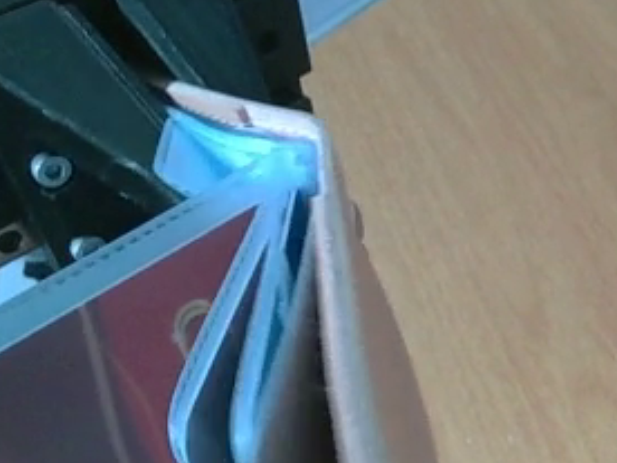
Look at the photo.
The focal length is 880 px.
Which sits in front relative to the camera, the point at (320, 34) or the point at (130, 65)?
The point at (130, 65) is nearer.

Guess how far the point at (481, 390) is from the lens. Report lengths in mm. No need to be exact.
Roughly 491 millimeters from the viewpoint.

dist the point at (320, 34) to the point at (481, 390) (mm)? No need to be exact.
367 millimeters or so.

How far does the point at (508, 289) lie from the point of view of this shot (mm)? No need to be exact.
I'd estimate 512 millimeters.

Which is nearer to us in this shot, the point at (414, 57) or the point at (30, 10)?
The point at (30, 10) is closer.

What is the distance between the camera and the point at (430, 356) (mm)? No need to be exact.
Roughly 519 millimeters.

